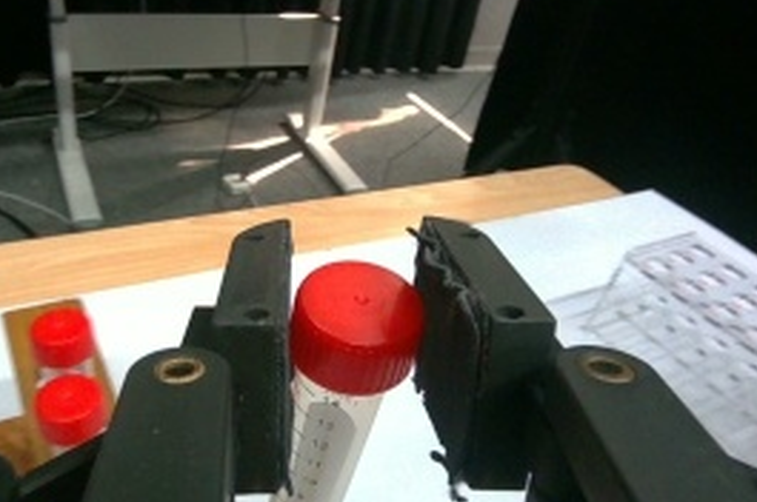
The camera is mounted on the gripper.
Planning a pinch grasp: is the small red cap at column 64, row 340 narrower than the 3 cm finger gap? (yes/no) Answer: yes
